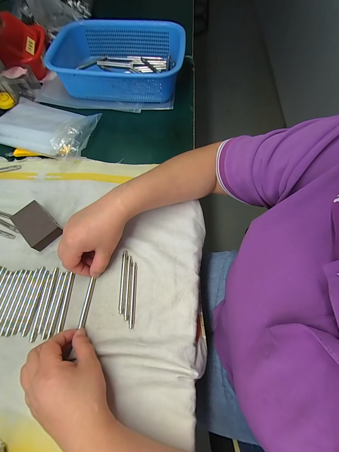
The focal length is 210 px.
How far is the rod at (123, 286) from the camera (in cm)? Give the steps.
Opposite edges: (125, 250), (120, 314)
True span ≈ 9.9 cm
Span in the image = √((125 − 120)² + (314 − 250)²) = 64 px
Distance from the camera = focal length × true span ÷ span in the image = 210 × 9.9 ÷ 64 = 32.5 cm
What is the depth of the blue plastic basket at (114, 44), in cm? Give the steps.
Opposite edges: (43, 60), (183, 62)
True span ≈ 32.8 cm
Span in the image = √((183 − 43)² + (62 − 60)²) = 140 px
Distance from the camera = focal length × true span ÷ span in the image = 210 × 32.8 ÷ 140 = 49.2 cm
